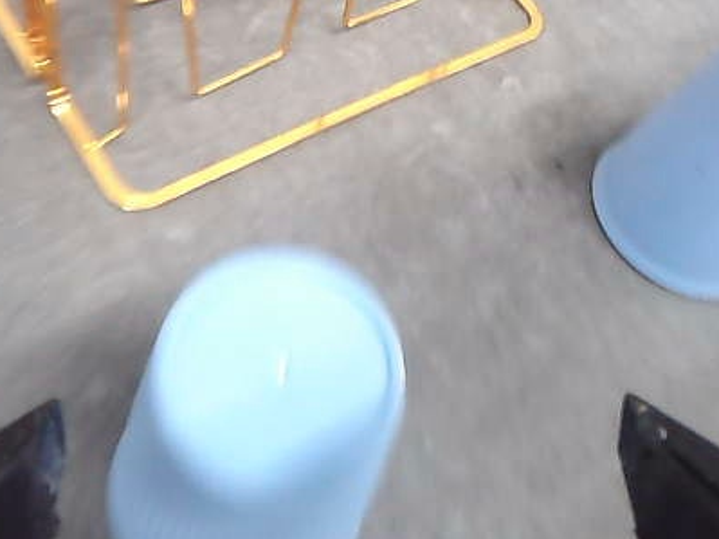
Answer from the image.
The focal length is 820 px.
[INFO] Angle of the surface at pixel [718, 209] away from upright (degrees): 6
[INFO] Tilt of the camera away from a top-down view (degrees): 29
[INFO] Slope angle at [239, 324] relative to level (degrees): 1
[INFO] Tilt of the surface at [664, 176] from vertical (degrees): 7
